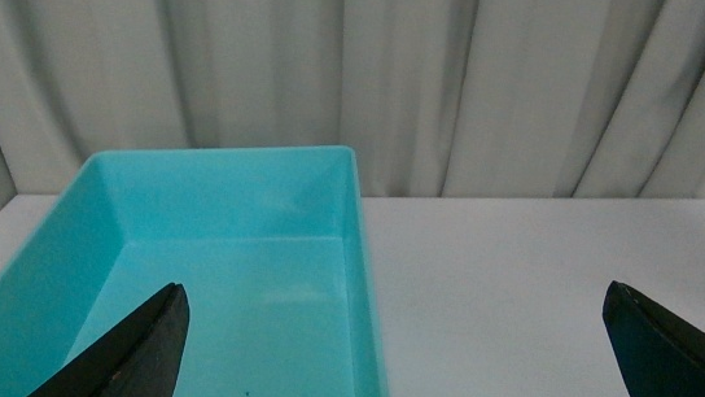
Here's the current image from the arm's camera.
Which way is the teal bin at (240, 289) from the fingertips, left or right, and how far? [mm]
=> 97 mm to the left
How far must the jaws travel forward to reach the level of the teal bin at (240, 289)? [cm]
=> 26.8 cm
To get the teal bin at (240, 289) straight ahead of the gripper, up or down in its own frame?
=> down
